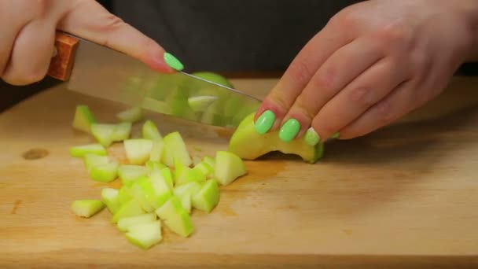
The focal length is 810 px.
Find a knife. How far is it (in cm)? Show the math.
Position in the image: (145, 84)
Edge pixels: (53, 57), (253, 111)
Span in the image = √((253 − 53)² + (111 − 57)²) = 207 px
Physical span ≈ 16.6 cm
Depth = focal length × physical span ÷ span in the image = 810 × 16.6 ÷ 207 = 65.0 cm
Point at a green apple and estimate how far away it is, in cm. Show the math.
Position in the image: (269, 144)
Edge pixels: (231, 137), (322, 153)
Span in the image = √((322 − 231)² + (153 − 137)²) = 92 px
Physical span ≈ 7.1 cm
Depth = focal length × physical span ÷ span in the image = 810 × 7.1 ÷ 92 = 62.5 cm
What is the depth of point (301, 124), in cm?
59.3
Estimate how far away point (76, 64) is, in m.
0.632
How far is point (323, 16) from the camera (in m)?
0.742
